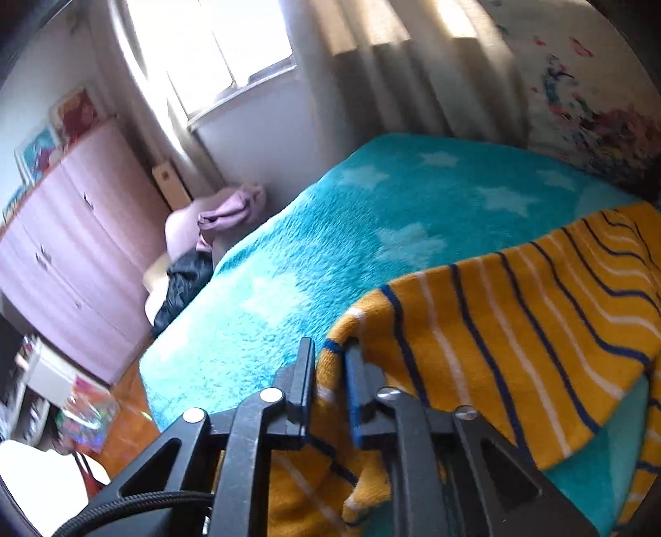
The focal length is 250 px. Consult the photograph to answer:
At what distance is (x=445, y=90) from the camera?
0.855 feet

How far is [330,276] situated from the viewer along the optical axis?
184 mm

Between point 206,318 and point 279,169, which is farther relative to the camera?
point 279,169

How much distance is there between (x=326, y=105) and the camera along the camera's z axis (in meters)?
0.330

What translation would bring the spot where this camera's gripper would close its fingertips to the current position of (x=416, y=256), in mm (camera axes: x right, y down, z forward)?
(63, -50, 45)

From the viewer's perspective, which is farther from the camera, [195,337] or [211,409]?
[195,337]

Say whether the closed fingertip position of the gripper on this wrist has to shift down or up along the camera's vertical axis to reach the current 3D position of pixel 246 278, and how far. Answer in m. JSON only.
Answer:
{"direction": "up", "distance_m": 0.034}

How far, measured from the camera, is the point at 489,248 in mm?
160

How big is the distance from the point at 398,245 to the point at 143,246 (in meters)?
1.347

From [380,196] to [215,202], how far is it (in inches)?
30.89

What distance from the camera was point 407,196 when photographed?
227 mm

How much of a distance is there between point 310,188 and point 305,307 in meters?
0.165

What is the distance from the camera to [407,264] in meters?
0.172

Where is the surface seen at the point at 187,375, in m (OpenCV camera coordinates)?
(-0.106, 0.074, 0.158)

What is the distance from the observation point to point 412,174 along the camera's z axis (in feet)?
0.835

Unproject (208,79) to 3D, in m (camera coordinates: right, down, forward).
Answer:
(-0.405, -0.667, 0.583)

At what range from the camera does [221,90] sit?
2.019 ft

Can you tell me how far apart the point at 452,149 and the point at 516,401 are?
310mm

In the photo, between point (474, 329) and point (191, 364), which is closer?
point (474, 329)

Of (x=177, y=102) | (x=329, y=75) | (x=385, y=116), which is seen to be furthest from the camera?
(x=177, y=102)

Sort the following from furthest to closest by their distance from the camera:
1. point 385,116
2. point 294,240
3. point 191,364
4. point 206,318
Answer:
point 385,116, point 294,240, point 206,318, point 191,364

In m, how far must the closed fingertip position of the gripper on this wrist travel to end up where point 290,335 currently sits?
0.038

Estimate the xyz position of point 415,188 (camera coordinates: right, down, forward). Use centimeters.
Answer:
(8.7, -8.9, 23.3)

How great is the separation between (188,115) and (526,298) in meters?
1.068

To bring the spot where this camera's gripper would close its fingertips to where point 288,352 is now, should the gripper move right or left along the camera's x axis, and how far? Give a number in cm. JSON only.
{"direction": "left", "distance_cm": 2.5}

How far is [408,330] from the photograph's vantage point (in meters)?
0.119

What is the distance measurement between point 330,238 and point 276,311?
7.7 cm
